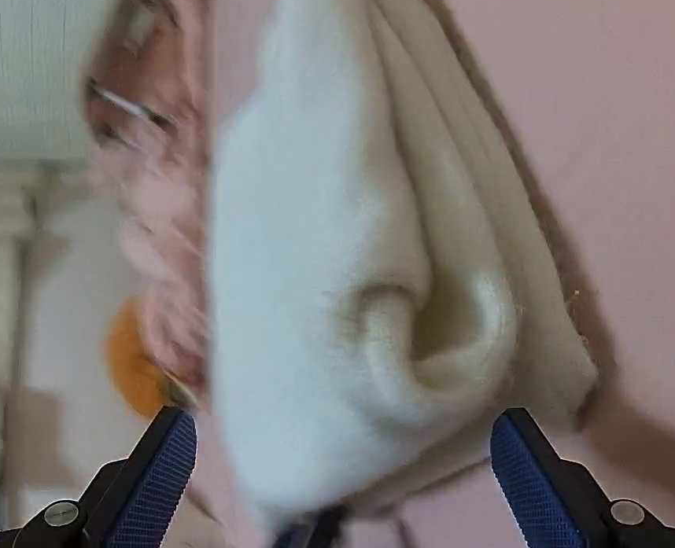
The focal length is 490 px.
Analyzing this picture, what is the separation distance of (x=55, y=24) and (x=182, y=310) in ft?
3.992

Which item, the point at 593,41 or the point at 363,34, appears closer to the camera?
the point at 593,41

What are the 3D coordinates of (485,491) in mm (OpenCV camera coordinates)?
(50, 74, 148)

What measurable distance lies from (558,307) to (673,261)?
0.035 m

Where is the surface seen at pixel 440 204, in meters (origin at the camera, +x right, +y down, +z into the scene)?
(0.027, -0.018, 0.124)

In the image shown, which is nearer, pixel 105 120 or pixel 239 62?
pixel 239 62

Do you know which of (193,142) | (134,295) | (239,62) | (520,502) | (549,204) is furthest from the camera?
(134,295)

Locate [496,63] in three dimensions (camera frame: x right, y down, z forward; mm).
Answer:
(52, -70, 144)

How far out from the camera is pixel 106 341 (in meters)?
1.108

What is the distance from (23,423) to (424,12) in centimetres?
153.5

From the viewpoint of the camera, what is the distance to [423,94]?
5.49 inches

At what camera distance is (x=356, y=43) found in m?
0.145

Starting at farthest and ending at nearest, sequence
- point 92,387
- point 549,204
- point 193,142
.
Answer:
point 92,387 > point 193,142 > point 549,204

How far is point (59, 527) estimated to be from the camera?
60 millimetres

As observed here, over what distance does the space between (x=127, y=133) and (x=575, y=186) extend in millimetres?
1314

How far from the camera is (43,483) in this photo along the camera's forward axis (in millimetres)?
1130

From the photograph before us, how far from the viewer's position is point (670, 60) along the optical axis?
0.273 ft

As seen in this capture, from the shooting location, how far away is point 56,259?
1565 mm

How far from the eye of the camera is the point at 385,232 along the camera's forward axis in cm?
11.4

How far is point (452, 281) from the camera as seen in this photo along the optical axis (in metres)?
0.118

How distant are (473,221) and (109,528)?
4.15 inches

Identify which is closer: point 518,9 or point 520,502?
point 520,502

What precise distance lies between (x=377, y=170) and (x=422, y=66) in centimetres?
5.8
